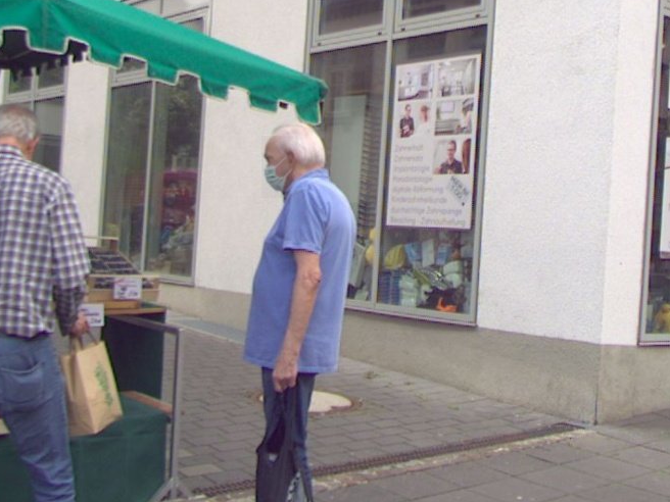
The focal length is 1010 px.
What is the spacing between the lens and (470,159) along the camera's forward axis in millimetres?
8017

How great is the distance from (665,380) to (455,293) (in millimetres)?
1766

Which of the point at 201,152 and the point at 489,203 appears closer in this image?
the point at 489,203

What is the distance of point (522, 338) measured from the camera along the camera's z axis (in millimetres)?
7485

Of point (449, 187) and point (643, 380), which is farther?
point (449, 187)

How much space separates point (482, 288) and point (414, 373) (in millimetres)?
899

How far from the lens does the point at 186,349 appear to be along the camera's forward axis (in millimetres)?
4690

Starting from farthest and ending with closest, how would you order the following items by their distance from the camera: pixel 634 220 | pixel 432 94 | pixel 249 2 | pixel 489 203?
pixel 249 2, pixel 432 94, pixel 489 203, pixel 634 220

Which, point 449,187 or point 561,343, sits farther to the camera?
point 449,187

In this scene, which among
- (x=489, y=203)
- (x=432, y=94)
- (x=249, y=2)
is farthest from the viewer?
(x=249, y=2)

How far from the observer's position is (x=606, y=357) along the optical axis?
6.92 metres

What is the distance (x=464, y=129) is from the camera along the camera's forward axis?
807 centimetres

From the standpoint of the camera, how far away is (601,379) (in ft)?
22.7

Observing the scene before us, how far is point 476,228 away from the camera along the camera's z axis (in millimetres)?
7914

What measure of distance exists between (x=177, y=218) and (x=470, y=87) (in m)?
5.71

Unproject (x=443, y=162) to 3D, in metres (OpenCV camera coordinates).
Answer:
(0.90, -0.70, 8.27)

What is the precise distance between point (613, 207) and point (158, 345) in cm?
339

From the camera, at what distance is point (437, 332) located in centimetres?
824

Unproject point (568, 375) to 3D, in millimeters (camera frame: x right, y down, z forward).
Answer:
(1655, 850, 7154)

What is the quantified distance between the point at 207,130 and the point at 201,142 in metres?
0.16

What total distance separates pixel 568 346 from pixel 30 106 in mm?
4562

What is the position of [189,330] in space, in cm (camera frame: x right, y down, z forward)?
(-66, 35, 465)

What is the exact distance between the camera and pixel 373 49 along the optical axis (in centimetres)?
1018
